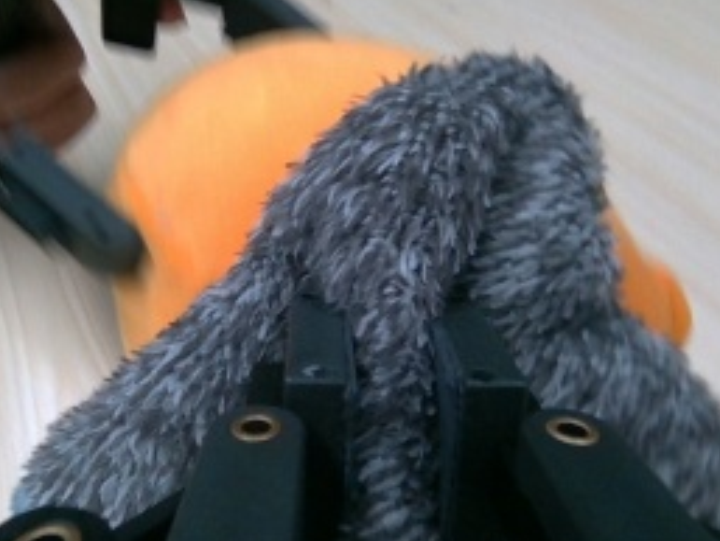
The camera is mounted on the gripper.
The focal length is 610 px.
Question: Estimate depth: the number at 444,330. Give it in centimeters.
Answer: number not found

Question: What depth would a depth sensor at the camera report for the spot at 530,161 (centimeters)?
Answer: 10.0cm

